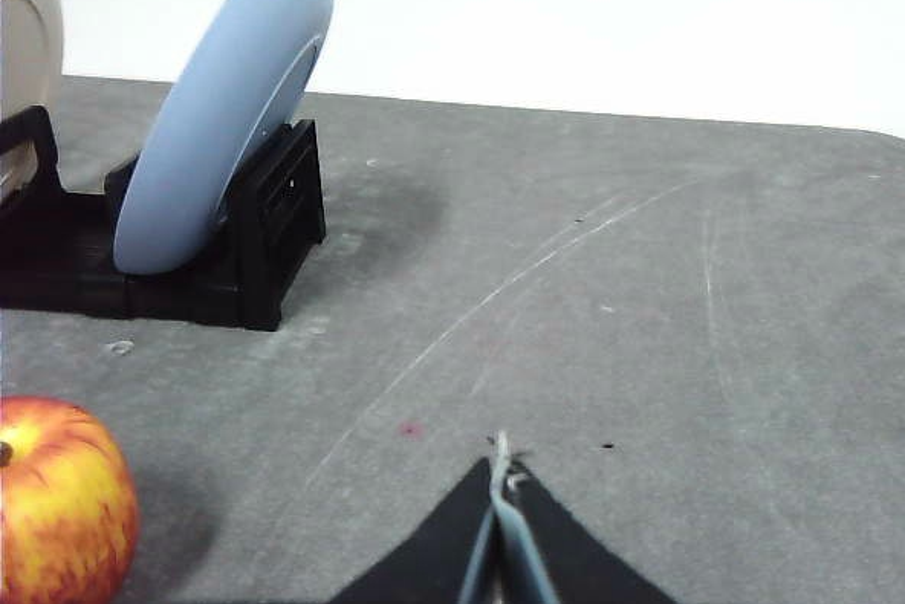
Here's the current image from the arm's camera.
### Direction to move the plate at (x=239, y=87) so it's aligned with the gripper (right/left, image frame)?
right

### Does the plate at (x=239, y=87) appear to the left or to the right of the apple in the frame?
right

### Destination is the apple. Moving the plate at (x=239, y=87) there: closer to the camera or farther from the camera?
closer

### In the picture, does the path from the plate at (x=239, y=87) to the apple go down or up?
down

